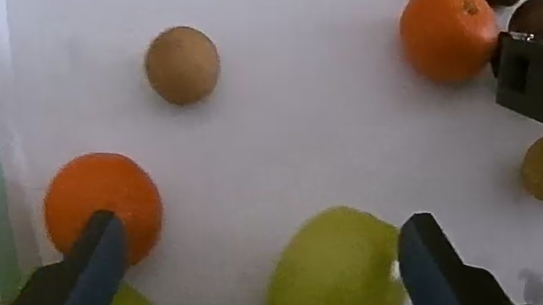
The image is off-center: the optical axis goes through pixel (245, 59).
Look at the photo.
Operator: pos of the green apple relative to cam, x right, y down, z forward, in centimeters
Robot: (2.0, 5.5, 12.2)
